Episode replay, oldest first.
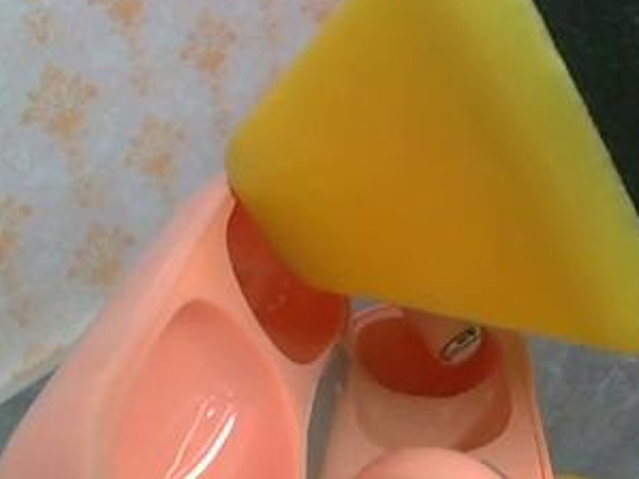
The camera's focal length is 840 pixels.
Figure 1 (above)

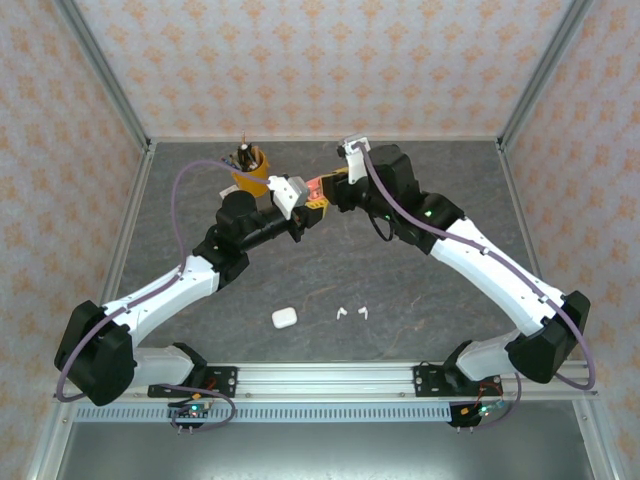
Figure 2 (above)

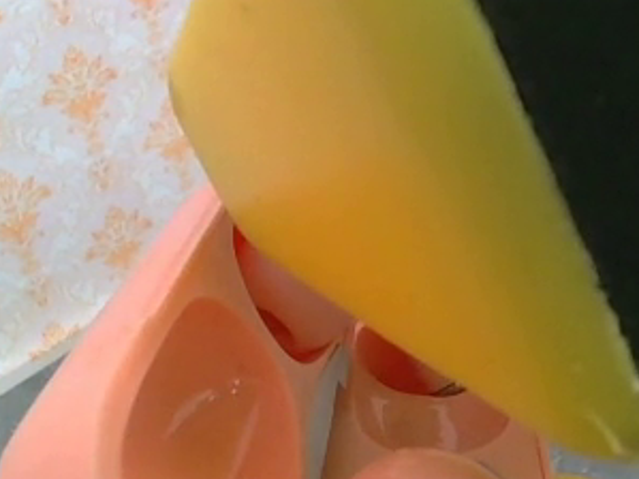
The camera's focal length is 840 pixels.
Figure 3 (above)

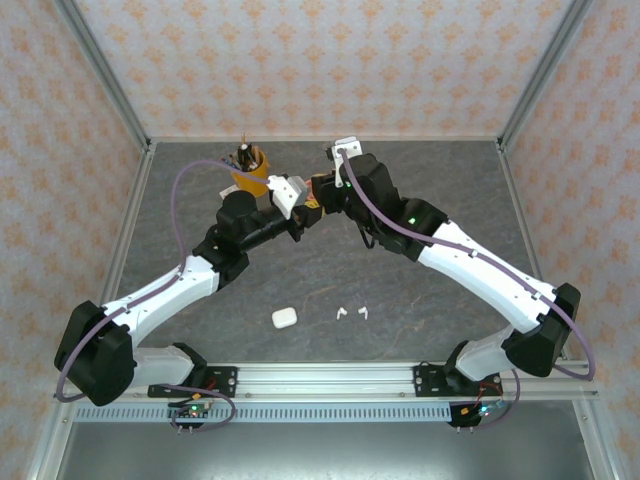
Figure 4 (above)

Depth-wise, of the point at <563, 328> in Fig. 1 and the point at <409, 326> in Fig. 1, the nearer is the point at <563, 328> in Fig. 1.
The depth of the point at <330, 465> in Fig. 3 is 7 cm.
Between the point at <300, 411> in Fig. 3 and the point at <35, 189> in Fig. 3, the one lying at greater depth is the point at <35, 189> in Fig. 3.
